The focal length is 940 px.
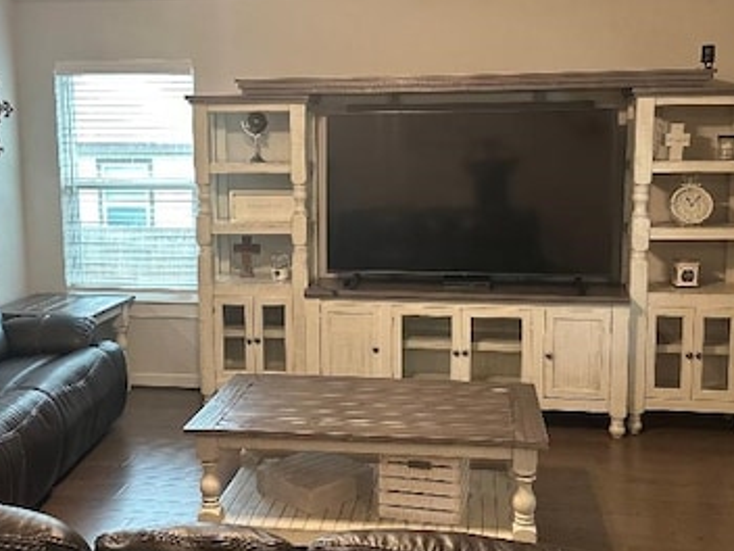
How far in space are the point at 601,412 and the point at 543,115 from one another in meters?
1.58

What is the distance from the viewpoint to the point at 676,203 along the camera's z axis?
16.3ft

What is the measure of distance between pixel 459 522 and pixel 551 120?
7.81 ft

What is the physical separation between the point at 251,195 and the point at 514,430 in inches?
101

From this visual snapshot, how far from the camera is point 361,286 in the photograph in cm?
524

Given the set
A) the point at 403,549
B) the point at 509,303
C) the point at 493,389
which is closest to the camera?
the point at 403,549

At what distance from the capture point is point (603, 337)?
4.88 meters

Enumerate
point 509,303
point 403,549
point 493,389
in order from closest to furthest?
point 403,549 → point 493,389 → point 509,303

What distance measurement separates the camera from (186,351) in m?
5.75

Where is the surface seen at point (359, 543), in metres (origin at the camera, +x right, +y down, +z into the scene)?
(-0.01, 0.45, 1.60)

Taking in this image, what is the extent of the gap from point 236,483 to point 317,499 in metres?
0.46

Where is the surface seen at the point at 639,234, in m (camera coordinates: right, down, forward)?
(1.39, -0.21, 4.85)

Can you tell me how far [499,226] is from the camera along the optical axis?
510cm

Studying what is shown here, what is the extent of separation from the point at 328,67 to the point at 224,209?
102 cm

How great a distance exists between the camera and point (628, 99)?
503 cm

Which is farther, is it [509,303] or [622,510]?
[509,303]

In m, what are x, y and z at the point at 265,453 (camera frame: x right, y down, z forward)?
(-0.44, 0.78, 4.10)

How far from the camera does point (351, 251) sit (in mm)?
5280

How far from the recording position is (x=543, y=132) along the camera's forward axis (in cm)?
498

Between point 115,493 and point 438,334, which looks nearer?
point 115,493

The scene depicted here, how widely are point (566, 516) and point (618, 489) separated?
42 cm

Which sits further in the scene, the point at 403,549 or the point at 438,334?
the point at 438,334

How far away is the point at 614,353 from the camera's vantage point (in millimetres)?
4877
